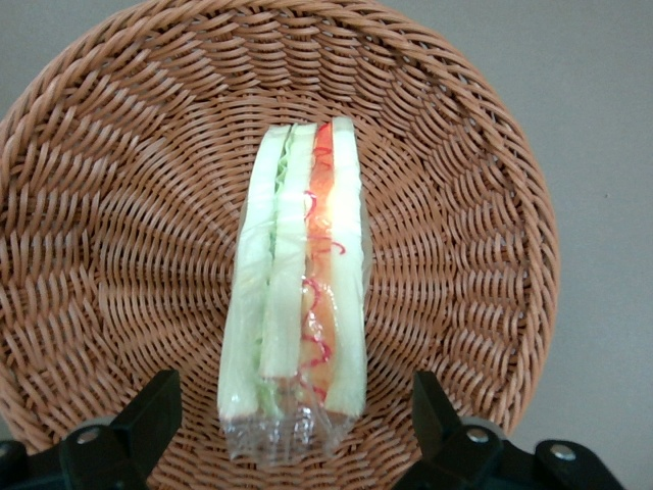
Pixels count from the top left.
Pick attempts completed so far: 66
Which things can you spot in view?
A wrapped sandwich, a round wicker basket, a grey surface and two black gripper fingers.
Estimate how far from the lens the sandwich at x=297, y=286 is. Tell me briefly.
Approximately 13.6 cm.
Is it the case that the spot at x=266, y=296 is closer to the camera than the spot at x=387, y=75? (yes/no)
yes
Estimate the camera's range to the spot at x=402, y=449. Tell me briefly.
About 22.5 cm.
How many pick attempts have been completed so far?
66 pick attempts
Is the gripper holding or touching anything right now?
The gripper isn't holding anything; its fingers are open and apart.
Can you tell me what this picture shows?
A plastic-wrapped sandwich with green and orange-red fillings lies in a round woven basket on a grey surface, with two black gripper fingers at the bottom edge.
How much distance lies between the spot at x=42, y=251 and the sandwich at x=297, y=286, point to point? Tell me briefly.
They're about 16.6 cm apart.
